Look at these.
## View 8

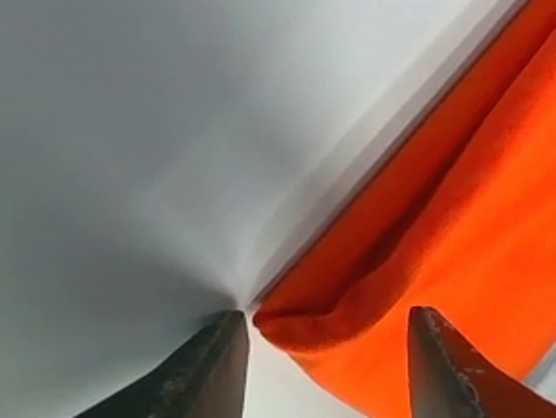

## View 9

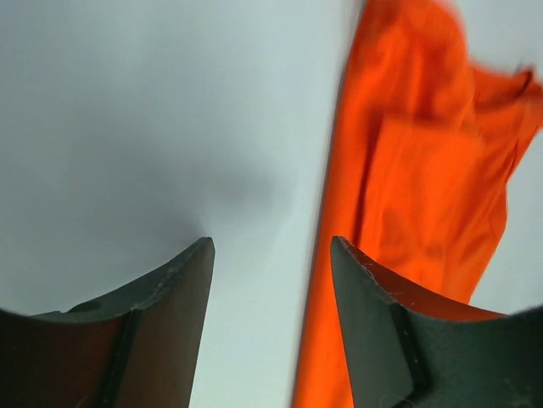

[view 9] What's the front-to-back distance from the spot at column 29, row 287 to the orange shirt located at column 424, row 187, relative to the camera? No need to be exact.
3 inches more distance.
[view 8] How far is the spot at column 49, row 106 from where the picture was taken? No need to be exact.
Roughly 4 inches.
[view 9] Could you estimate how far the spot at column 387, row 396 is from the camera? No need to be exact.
Close to 3 inches.
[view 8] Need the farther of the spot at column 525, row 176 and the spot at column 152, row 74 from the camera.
Probably the spot at column 525, row 176.
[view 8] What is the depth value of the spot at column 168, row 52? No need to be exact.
4 inches.
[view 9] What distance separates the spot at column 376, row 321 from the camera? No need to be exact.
Its depth is about 3 inches.
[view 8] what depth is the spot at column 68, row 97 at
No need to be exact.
The depth is 4 inches.
